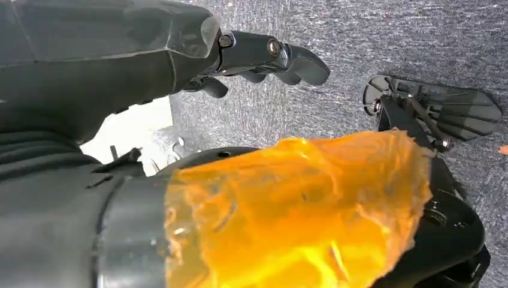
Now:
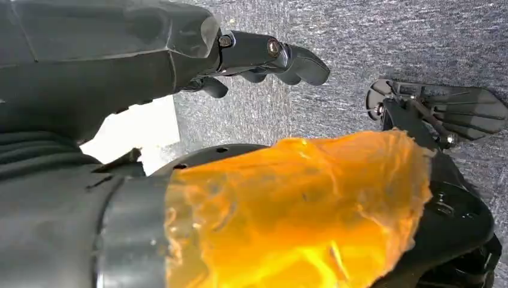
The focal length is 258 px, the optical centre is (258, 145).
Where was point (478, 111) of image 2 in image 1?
[473, 112]
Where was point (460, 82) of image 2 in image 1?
[458, 83]
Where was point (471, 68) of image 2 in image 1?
[469, 69]
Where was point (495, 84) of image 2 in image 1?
[491, 86]
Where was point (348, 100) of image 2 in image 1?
[345, 94]
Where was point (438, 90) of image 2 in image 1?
[435, 89]
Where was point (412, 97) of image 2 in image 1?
[409, 96]
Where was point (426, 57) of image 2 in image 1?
[426, 56]
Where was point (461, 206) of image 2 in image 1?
[453, 215]
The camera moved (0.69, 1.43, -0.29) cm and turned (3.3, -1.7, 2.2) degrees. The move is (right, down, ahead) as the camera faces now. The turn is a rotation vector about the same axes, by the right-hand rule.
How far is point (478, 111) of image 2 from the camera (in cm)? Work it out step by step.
Same point in image 1: (473, 112)
Lens distortion: small
Corrected for the turn = (473, 112) rotated by (-3.3, 1.7, -2.2) degrees = (484, 118)
Parallax in y = 118 - 111 = 7 px, too small to triangulate
Depth: about 48.1 cm
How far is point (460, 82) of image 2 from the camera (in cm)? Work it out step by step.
Same point in image 1: (458, 83)
Lens distortion: small
Corrected for the turn = (458, 83) rotated by (-3.3, 1.7, -2.2) degrees = (466, 89)
Parallax in y = 89 - 82 = 7 px, too small to triangulate
Depth: about 50.1 cm
